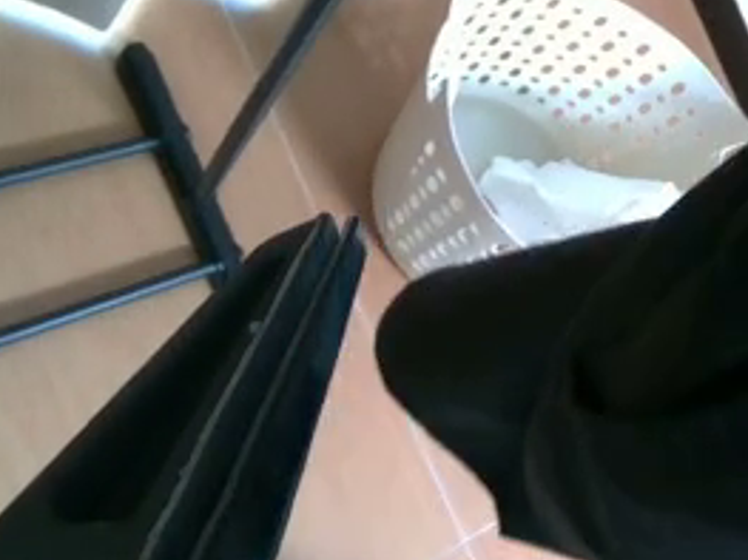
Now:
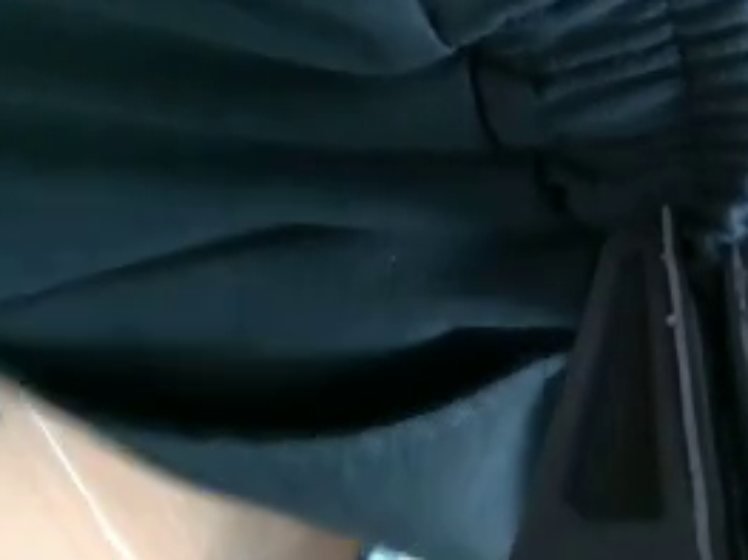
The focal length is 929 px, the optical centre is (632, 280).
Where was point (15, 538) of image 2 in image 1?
out of view
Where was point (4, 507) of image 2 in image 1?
out of view
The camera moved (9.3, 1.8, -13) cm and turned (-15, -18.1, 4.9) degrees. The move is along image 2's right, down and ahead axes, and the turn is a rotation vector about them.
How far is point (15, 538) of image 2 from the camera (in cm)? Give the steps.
Match in image 1: out of view, so can't triangulate
Depth by eye: about 112.3 cm
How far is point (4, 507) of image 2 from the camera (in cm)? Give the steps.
Match in image 1: out of view, so can't triangulate
Depth by eye: about 112.5 cm
